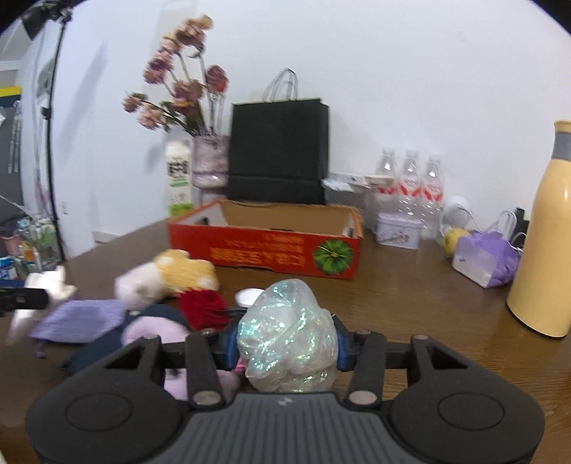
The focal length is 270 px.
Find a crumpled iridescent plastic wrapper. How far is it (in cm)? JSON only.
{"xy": [287, 339], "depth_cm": 10.2}
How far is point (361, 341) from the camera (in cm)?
9.4
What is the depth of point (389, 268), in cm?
45.0
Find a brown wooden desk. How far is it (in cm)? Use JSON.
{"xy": [410, 303], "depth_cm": 34.1}
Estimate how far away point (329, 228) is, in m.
0.605
